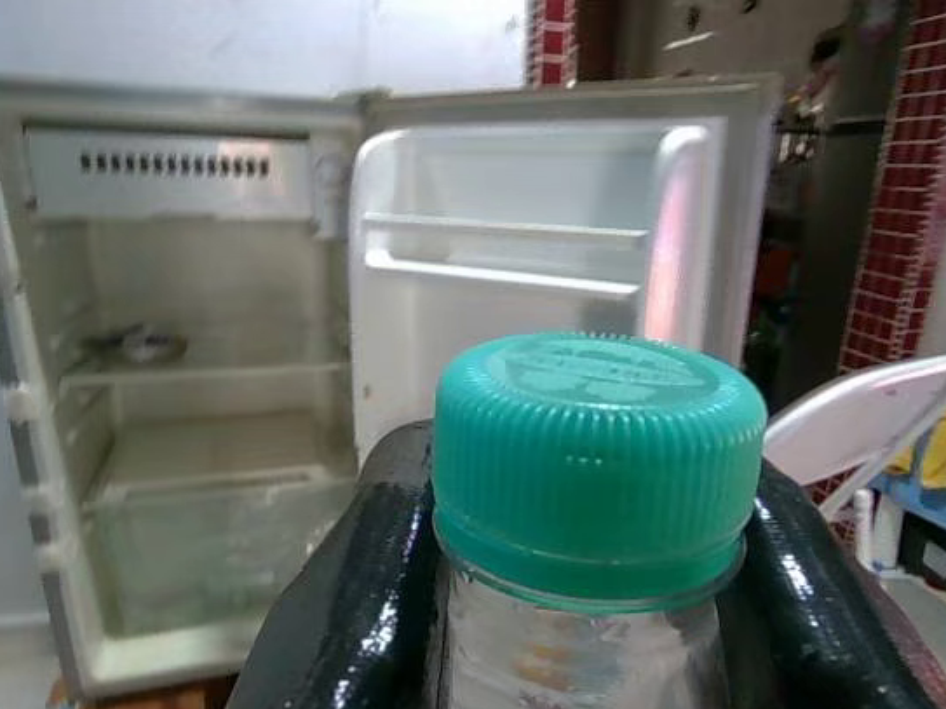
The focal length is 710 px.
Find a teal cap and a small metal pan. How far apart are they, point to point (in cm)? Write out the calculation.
Teal cap: pixel (596, 459), depth ≈ 5.9 cm
Small metal pan: pixel (138, 345), depth ≈ 96.0 cm
Difference across the image ≈ 51.6 cm
Depth difference = 96.0 − 5.9 = 90.1 cm
Distance = √(difference across the image² + depth difference²) = √(51.6² + 90.1²) = 103.8 cm
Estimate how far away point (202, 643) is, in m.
1.002
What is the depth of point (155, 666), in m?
0.962
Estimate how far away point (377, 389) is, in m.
0.802
